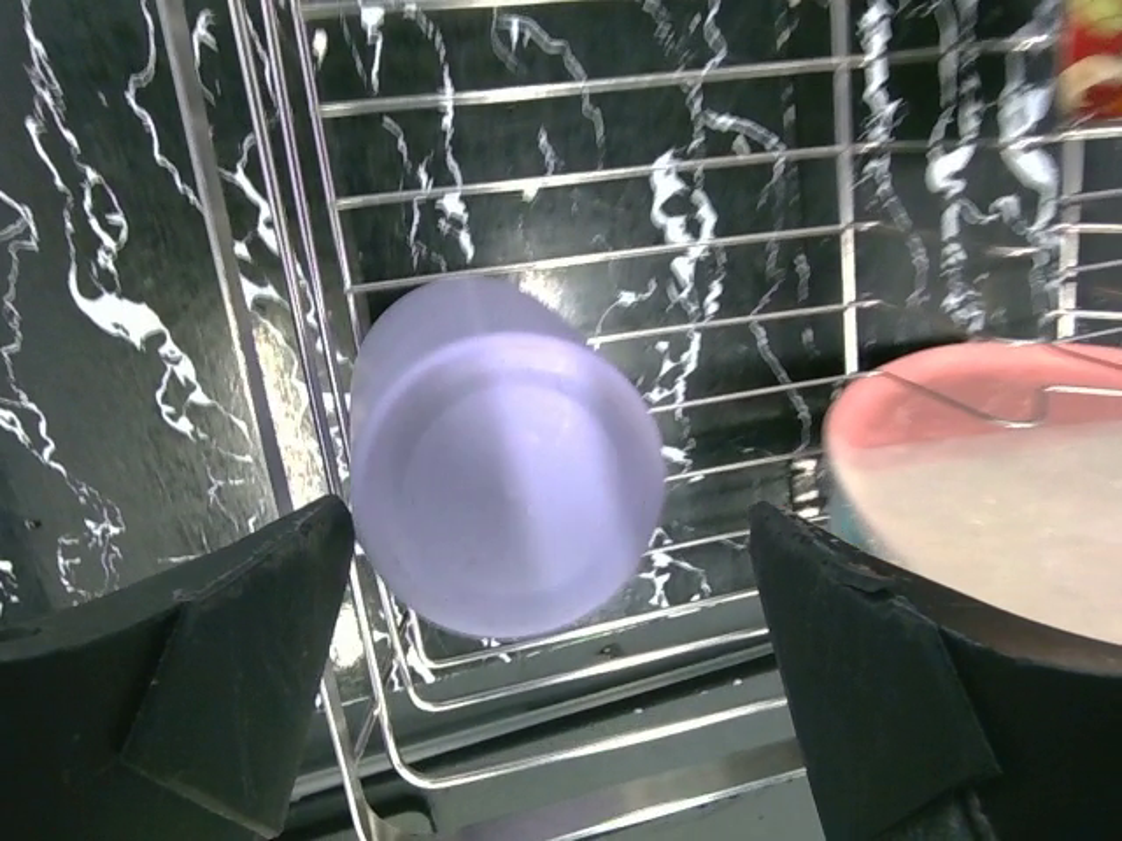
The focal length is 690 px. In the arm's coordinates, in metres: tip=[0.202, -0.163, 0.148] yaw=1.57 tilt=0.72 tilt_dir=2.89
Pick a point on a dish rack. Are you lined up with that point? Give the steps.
Dish rack: pixel (582, 657)
Going straight down, the gripper lands at: (554, 515)
Gap right in the image: about 0.043 m
Gap up in the image: about -0.114 m
Image right, in the arm's axes = (cos(yaw), sin(yaw)) = (cos(1.57), sin(1.57)) = (0.001, 1.000)
Image up, in the arm's axes = (-sin(yaw), cos(yaw)) = (-1.000, 0.001)
Move = gap right * image right + gap up * image up = 0.043 * (0.001, 1.000) + (-0.114) * (-1.000, 0.001) = (0.114, 0.043) m
Target = tip + move = (0.202, -0.163) + (0.114, 0.043) = (0.316, -0.120) m
Distance to move = sqrt(0.114^2 + 0.043^2) = 0.122 m
Lined up (within 0.02 m)? 0.122 >= 0.02, so no
